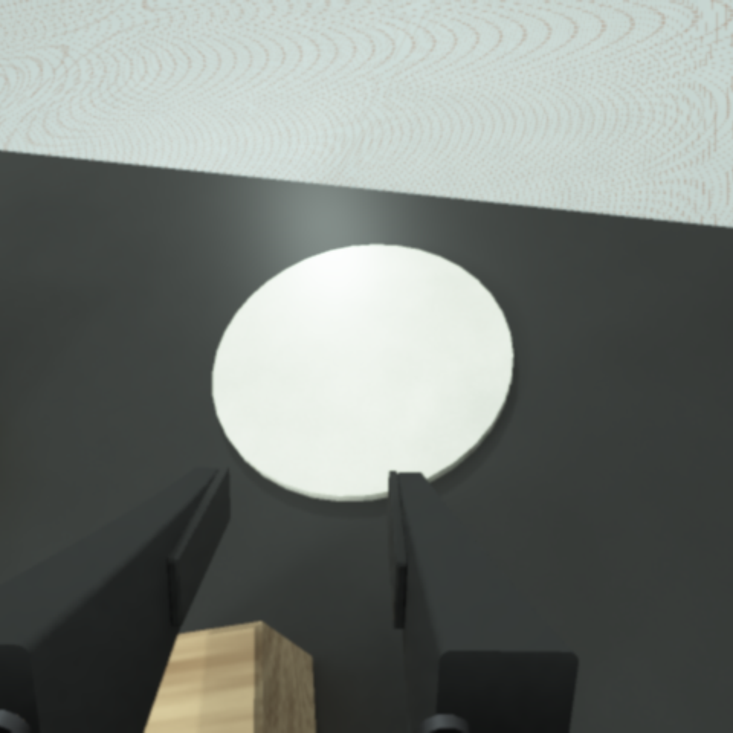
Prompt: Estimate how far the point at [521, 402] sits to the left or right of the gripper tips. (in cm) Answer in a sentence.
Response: The lateral offset of the point at [521, 402] from the gripper fingertips is 5.9cm to the right.

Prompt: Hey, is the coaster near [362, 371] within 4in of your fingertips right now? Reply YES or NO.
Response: YES

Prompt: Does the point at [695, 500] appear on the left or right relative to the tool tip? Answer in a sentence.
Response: With the gripper as reference, the point at [695, 500] sits to the right.

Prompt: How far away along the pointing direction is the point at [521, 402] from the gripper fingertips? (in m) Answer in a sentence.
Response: For the fingertips to be even with the point at [521, 402], the arm must advance 0.067m.

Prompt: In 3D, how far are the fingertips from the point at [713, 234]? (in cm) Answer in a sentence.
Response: The point at [713, 234] lies roughly 17.9cm from the fingertips.

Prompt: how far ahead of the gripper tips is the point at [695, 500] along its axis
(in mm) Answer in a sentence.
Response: Counting only the direction the gripper points, the point at [695, 500] is ahead of the jaw tips by 38mm.

